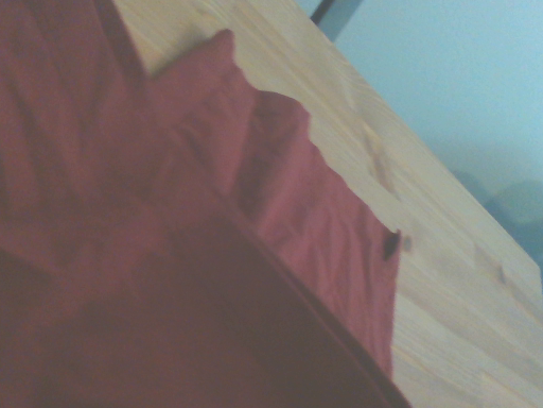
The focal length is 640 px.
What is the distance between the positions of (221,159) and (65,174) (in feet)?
0.33

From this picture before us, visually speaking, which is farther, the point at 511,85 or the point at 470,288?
the point at 511,85

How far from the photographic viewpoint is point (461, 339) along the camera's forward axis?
54.1 centimetres

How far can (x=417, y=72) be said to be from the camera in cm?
94.8

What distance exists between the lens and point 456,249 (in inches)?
23.16

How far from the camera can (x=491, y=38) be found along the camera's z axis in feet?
2.96

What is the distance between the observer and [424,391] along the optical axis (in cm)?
46.3

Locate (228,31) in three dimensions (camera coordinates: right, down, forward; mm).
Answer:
(-26, -105, 394)

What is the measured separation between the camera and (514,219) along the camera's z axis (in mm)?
1235

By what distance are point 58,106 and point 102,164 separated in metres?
0.03

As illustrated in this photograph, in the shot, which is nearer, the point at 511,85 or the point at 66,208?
the point at 66,208

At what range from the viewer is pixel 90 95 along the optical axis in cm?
29.2

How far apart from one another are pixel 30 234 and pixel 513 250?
0.59m

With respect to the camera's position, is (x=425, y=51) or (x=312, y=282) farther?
(x=425, y=51)

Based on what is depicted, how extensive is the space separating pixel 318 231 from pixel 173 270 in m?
0.14

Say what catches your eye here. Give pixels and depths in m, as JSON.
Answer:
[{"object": "shorts", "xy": [142, 273], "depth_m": 0.276}]

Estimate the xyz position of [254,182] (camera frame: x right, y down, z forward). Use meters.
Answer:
(-0.010, -0.013, 0.369)

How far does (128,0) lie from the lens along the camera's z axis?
1.104 ft
